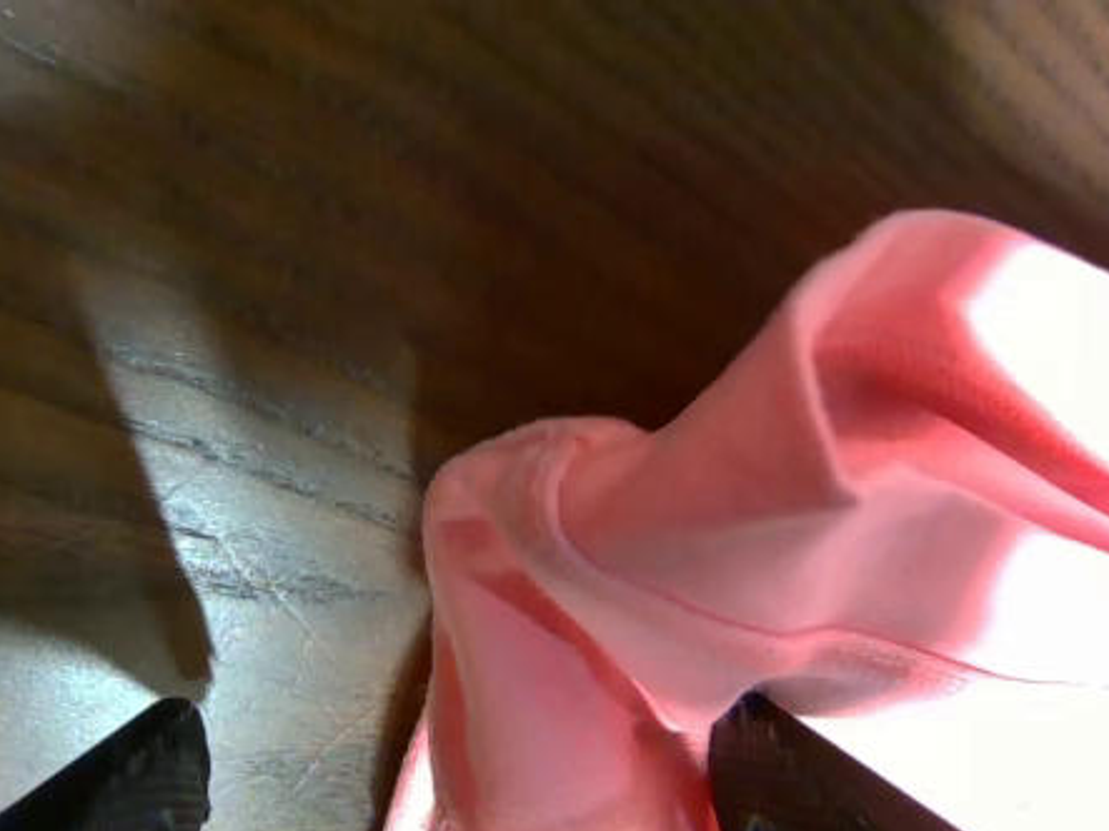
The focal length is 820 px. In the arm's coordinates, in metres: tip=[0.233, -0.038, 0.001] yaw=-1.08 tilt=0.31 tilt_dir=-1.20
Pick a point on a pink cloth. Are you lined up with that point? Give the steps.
Pink cloth: pixel (937, 504)
Where the gripper would land: (445, 719)
Offset right in the image ≈ 0.061 m
Offset up in the image ≈ 0.022 m
Image right, in the arm's axes = (cos(yaw), sin(yaw)) = (cos(-1.08), sin(-1.08)) = (0.471, -0.882)
Image up, in the arm's axes = (-sin(yaw), cos(yaw)) = (0.882, 0.471)
Move = offset right × image right + offset up × image up = 0.061 × (0.471, -0.882) + 0.022 × (0.882, 0.471) = (0.048, -0.043) m
Goal = tip + move = (0.233, -0.038) + (0.048, -0.043) = (0.281, -0.081) m
Distance to move = √(0.048² + (-0.043)²) = 0.064 m
Lined up (within 0.02 m)? 0.064 ≥ 0.02, so no
